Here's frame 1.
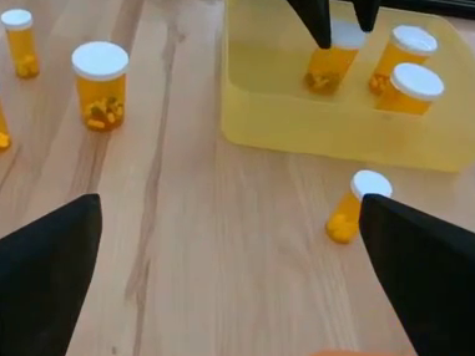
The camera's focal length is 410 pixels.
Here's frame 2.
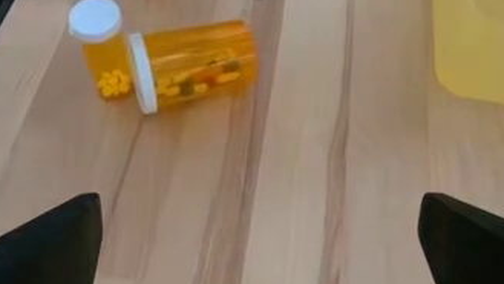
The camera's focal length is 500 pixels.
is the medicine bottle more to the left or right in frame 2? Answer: left
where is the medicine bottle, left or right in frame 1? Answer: left
